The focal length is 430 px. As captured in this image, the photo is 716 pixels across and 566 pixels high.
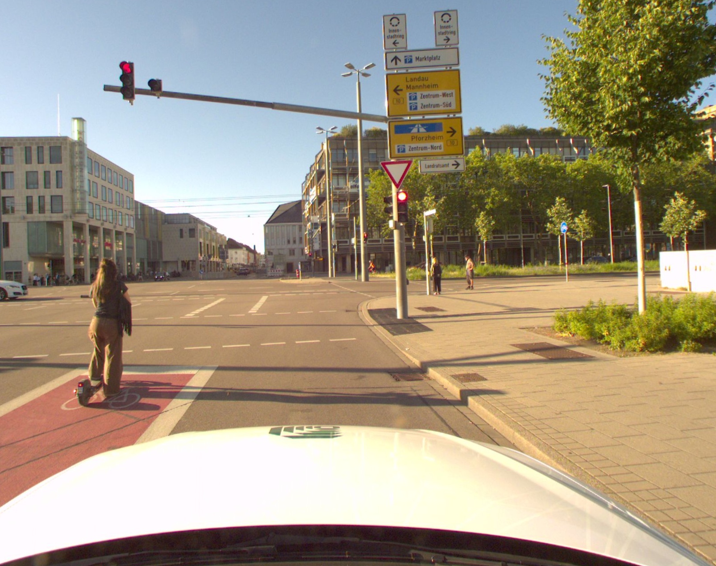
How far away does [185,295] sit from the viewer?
20917mm

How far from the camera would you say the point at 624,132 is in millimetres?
7797

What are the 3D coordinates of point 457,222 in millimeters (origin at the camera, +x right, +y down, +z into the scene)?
(13211, -8224, 61567)

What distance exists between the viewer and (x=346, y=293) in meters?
20.9

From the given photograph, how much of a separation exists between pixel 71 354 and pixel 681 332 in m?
9.65

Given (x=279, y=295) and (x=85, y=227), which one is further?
(x=85, y=227)

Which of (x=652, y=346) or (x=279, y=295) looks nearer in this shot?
(x=652, y=346)

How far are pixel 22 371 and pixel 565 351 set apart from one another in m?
8.01

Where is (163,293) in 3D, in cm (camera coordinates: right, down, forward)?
(-1073, 61, 2253)

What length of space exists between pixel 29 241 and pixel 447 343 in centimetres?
6732

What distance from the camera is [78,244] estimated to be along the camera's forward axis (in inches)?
2558

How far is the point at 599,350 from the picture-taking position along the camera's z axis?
705 cm

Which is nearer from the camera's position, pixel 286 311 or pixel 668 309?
pixel 668 309

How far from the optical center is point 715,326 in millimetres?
7102

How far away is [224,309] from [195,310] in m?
0.96

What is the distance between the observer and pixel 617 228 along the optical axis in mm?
75757

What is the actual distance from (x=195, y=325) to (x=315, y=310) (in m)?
4.12

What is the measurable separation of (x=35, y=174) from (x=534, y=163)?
69518mm

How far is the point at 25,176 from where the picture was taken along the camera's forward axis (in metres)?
54.5

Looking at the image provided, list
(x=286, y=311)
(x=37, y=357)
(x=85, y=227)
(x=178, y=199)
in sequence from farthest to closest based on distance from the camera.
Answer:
1. (x=85, y=227)
2. (x=178, y=199)
3. (x=286, y=311)
4. (x=37, y=357)

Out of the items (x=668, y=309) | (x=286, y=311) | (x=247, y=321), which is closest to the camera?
(x=668, y=309)

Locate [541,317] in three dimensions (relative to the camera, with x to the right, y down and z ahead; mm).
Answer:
(4043, 753, 10527)

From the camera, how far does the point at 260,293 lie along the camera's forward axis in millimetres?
21802
